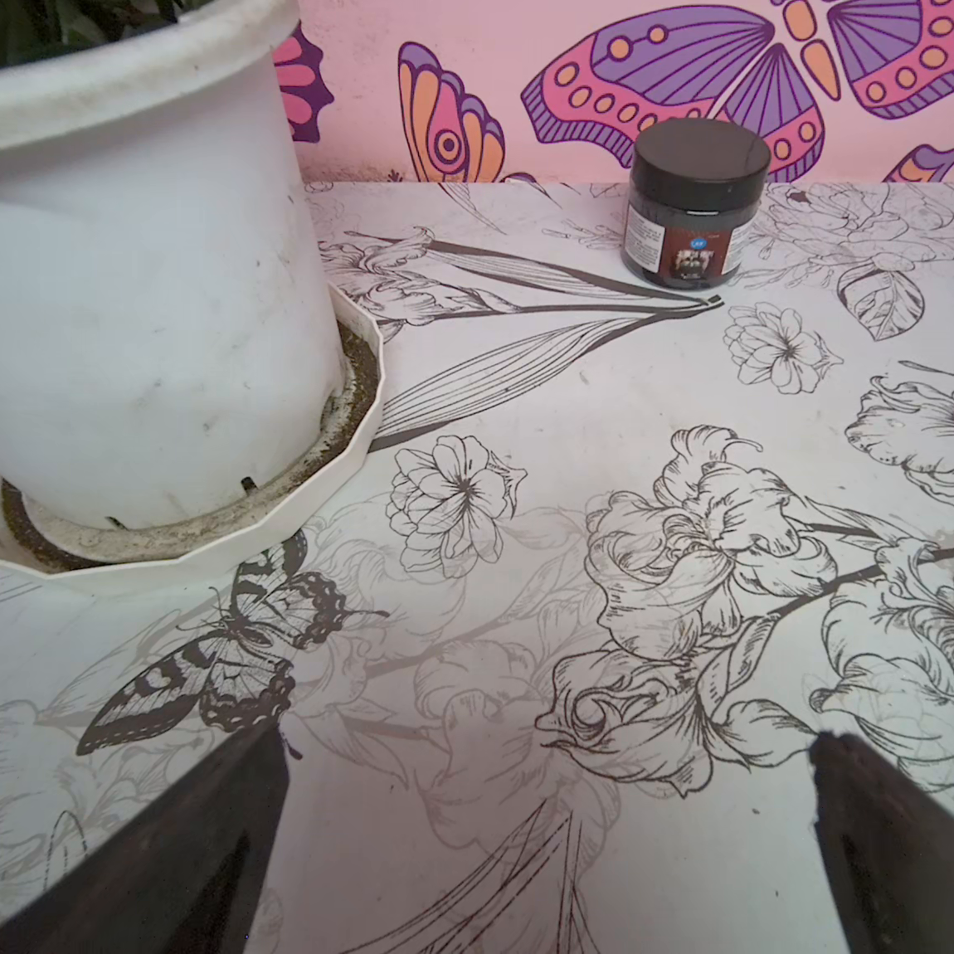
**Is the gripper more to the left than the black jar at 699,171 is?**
Yes.

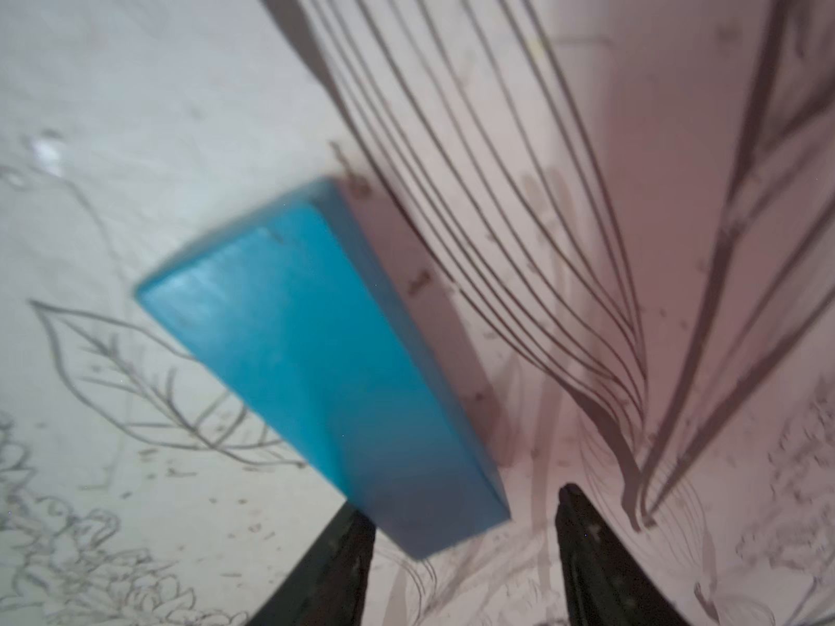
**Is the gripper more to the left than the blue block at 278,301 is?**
No.

